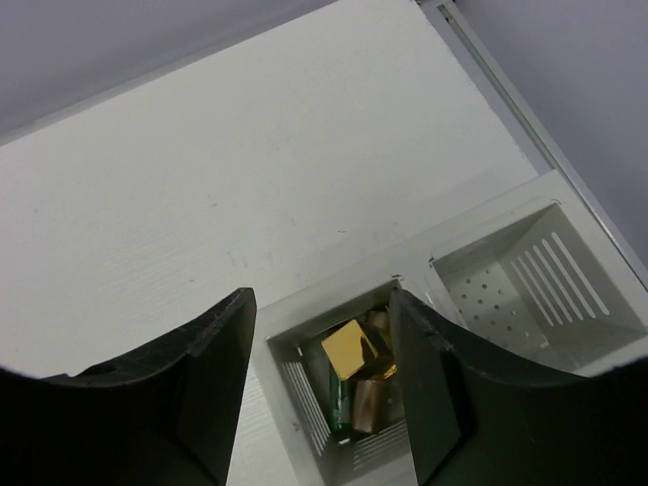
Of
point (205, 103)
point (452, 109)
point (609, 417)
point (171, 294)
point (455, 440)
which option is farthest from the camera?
point (205, 103)

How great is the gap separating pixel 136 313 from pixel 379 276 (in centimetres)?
23.7

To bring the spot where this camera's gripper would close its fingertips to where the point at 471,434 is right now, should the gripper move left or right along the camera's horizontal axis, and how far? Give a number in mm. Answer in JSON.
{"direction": "right", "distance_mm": 25}

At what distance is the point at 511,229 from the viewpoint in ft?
0.706

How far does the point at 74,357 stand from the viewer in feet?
1.094

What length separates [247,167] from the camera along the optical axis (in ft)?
1.224

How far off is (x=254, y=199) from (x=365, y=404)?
0.198 m

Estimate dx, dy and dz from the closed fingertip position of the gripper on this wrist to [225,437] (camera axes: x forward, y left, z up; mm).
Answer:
(-40, 26, -33)

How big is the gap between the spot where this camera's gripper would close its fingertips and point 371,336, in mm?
114

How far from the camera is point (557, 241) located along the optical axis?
0.218 m

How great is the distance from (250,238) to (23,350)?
8.56 inches

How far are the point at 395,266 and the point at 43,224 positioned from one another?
0.350 meters

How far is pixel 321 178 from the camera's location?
36.3cm

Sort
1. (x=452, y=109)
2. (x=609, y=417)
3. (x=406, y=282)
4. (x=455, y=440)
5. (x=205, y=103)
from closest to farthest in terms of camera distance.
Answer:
(x=609, y=417) → (x=455, y=440) → (x=406, y=282) → (x=452, y=109) → (x=205, y=103)

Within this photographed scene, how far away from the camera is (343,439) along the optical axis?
27.0 centimetres

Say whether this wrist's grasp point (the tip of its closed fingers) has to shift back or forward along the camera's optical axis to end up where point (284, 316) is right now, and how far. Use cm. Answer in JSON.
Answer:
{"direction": "forward", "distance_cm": 5.2}

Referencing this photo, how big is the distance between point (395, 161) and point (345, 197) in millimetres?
57

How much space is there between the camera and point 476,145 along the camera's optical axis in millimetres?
360

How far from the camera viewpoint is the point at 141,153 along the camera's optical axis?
389 millimetres

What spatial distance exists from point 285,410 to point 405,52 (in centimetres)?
35.5

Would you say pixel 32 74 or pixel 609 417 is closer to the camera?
pixel 609 417

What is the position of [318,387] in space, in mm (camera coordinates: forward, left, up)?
(287, 1, -105)

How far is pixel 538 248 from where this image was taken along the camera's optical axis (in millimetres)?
240

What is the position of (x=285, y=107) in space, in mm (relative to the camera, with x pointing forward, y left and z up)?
(389, 35, 131)

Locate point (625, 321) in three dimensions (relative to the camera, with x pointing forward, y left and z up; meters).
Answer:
(0.193, -0.150, -0.039)

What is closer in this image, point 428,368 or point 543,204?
point 428,368

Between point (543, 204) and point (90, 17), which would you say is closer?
point (543, 204)
